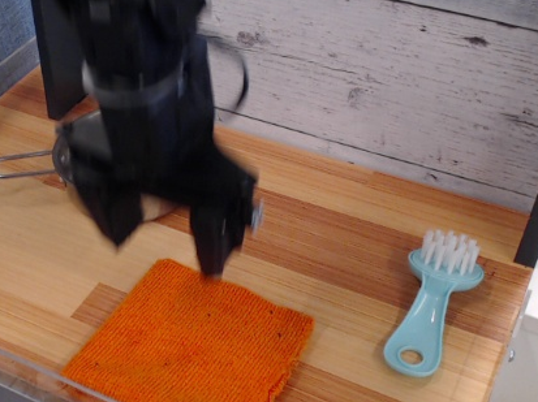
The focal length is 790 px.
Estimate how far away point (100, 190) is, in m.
0.375
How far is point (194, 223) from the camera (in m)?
0.348
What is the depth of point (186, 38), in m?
0.308
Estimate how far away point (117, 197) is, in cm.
39.1
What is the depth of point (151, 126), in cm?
32.1
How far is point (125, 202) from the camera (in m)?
0.398
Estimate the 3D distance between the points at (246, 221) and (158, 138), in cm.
5.3
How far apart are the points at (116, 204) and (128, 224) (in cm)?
1.9
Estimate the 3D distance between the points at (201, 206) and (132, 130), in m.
0.047
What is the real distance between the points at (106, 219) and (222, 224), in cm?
7.0
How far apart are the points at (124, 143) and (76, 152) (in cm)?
4.9
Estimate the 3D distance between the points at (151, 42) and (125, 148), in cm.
5.6
